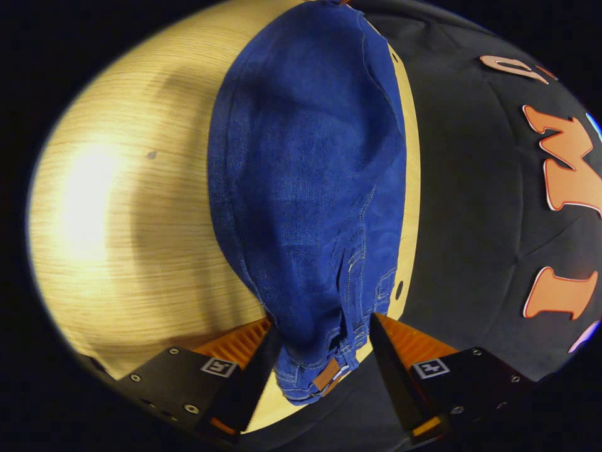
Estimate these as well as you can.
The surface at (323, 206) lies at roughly 13cm from the camera.
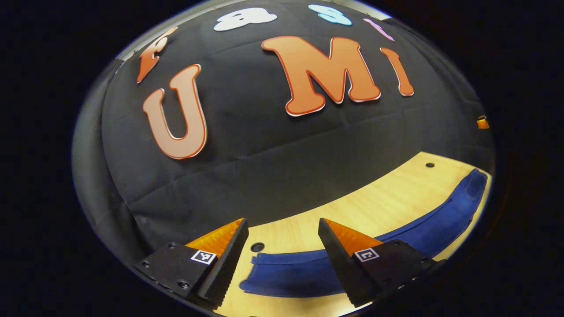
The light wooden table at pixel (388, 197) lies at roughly 41cm from the camera.
